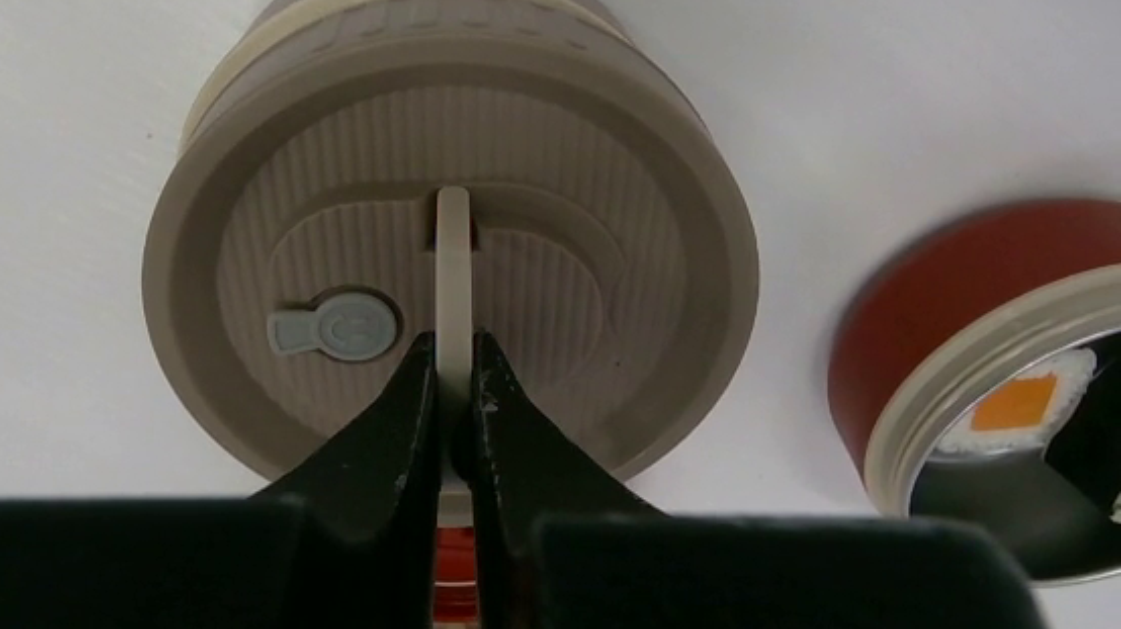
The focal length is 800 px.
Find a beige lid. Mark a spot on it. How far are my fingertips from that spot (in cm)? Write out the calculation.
Where the fingertips would meet: at (453, 347), depth ≈ 14.9 cm
Beige lid: at (425, 65), depth ≈ 12.9 cm
Ahead = object depth - fingertip depth = 12.9 - 14.9 = -2.0 cm
Right of the fingertips ≈ -0.4 cm
Down from the fingertips ≈ -4.8 cm
Straight-line distance = √(ahead² + right² + down²) = √((-2.0)² + (-0.4)² + (-4.8)²) = 5.2 cm
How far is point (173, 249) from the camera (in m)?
0.142
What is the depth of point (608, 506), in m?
0.076
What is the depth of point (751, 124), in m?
0.211
